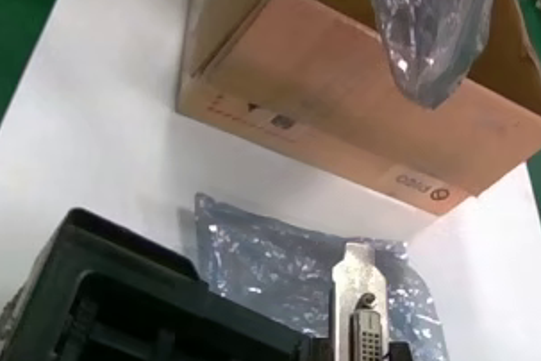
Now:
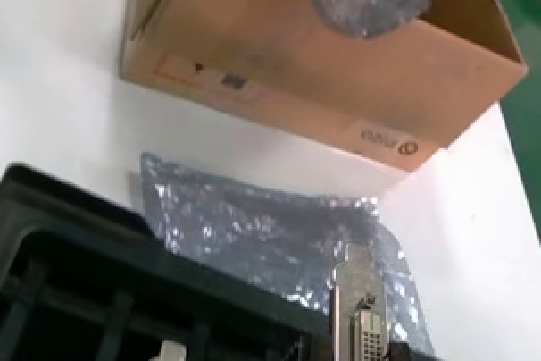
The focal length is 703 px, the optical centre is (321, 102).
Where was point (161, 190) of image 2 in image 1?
[213, 229]
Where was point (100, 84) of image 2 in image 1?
[157, 118]
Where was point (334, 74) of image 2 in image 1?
[379, 122]
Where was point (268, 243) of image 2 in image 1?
[308, 284]
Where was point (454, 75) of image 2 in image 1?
[492, 131]
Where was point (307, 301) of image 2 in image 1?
hidden
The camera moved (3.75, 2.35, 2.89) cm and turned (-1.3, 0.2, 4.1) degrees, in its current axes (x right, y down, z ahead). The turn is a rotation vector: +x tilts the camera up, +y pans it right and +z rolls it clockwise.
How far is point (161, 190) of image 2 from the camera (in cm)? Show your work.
Match in image 1: (213, 229)
Lens distortion: small
Corrected for the turn = (213, 229) rotated by (1.3, -0.2, -4.1) degrees = (220, 220)
Disparity in x = 220 - 161 = 59 px
Pixels from centre = 220 - 321 = -101 px
Depth = (focal length * move right - pixels from centre * move ahead) / disparity = (703 * 3.75 - (-101) * 2.89) / 59 = (2636.25 - (-291.89)) / 59 = 2928.14 / 59 = 49.6 cm
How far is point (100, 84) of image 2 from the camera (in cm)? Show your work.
Match in image 1: (157, 118)
Lens distortion: small
Corrected for the turn = (157, 118) rotated by (1.3, -0.2, -4.1) degrees = (155, 114)
Disparity in x = 155 - 100 = 55 px
Pixels from centre = 155 - 321 = -166 px
Depth = (focal length * move right - pixels from centre * move ahead) / disparity = (703 * 3.75 - (-166) * 2.89) / 55 = (2636.25 - (-479.74)) / 55 = 3115.99 / 55 = 56.7 cm
